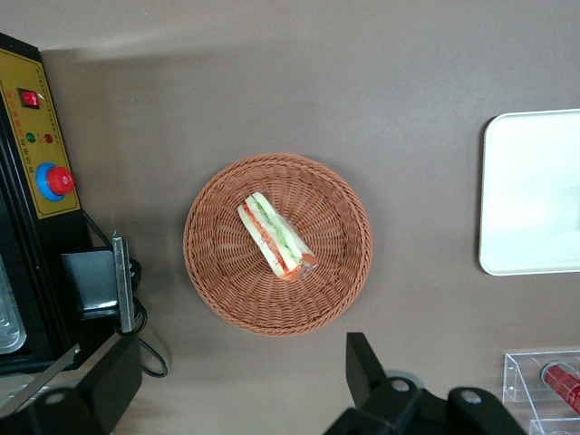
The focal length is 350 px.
object width the basket at 335,290: 29.0 cm
